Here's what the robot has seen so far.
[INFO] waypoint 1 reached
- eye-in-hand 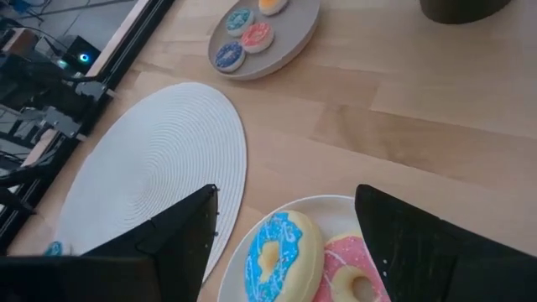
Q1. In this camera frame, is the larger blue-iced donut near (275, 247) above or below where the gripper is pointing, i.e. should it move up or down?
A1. down

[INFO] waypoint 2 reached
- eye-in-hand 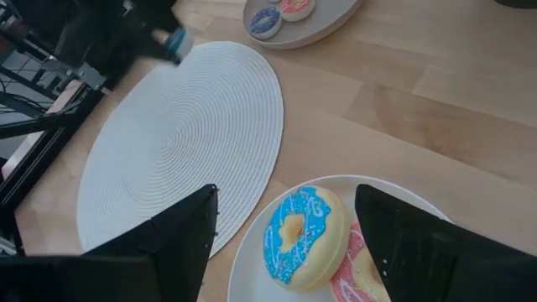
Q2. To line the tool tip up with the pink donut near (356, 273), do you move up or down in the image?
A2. down

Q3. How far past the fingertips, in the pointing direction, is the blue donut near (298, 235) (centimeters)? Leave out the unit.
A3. 8.4

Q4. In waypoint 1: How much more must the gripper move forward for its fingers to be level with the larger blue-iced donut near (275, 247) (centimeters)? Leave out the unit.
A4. 8.1

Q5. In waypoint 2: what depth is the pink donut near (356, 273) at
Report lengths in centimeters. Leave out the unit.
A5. 19.6

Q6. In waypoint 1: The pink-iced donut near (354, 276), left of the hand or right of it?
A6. right

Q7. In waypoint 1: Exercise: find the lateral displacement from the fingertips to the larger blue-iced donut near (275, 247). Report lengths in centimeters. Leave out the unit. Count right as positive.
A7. -0.5

